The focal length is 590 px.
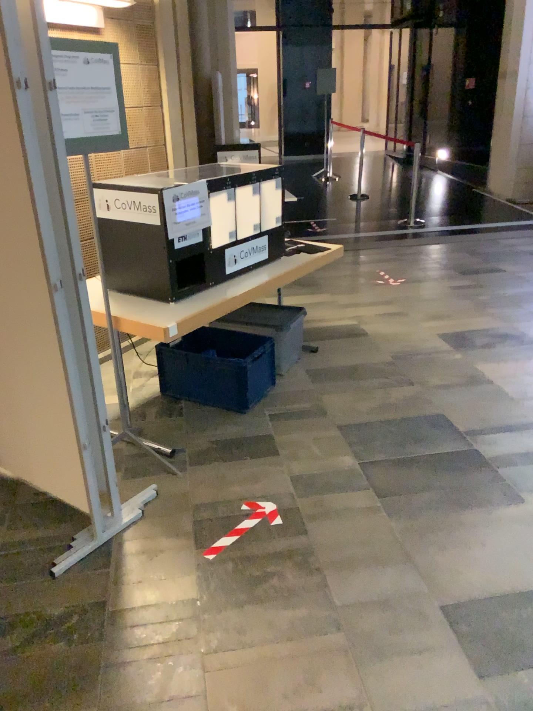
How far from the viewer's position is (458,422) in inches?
121

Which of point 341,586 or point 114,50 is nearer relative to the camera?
point 341,586

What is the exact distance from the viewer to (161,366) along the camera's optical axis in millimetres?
3396

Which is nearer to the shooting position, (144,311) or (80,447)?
(80,447)

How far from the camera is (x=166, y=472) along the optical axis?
2.75 meters

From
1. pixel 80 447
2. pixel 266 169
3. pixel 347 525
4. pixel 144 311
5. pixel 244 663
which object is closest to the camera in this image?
pixel 244 663

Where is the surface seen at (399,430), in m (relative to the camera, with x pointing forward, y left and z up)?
(3.02, -0.69, -0.42)

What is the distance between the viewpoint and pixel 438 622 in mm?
1900

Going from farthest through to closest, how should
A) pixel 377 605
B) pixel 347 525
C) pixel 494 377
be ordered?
1. pixel 494 377
2. pixel 347 525
3. pixel 377 605

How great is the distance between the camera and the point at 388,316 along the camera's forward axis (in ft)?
15.1

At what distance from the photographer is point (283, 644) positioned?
72.8 inches

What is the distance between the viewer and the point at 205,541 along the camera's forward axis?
2.29m

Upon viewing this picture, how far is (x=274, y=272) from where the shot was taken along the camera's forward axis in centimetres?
322

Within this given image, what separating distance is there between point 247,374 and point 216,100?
2.77 m

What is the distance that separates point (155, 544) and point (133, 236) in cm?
135

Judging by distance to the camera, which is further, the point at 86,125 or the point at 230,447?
the point at 230,447

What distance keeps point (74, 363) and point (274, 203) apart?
1.69m

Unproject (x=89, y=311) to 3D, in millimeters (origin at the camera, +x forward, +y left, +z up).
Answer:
(2613, 784, 163)

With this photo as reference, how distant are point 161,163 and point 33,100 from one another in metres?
2.47

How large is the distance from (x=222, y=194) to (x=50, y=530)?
1.73 meters

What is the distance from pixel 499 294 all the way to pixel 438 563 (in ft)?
11.1

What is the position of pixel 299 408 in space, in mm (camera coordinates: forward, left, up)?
(3291, -193, -338)

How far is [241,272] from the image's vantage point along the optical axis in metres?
3.15
